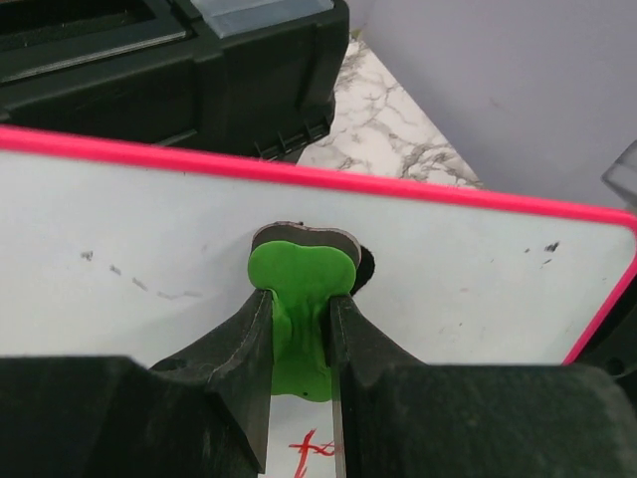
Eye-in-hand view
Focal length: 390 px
The distance between the camera and the point at [354, 322] comes out to 108 mm.
Between the point at [63, 113] and the green eraser at [299, 289], the object deeper in the scene is the point at [63, 113].
The depth of the point at [245, 197] is 131 mm.
Comparing the point at [280, 247] with the point at [566, 248], the object at greater depth is the point at [566, 248].
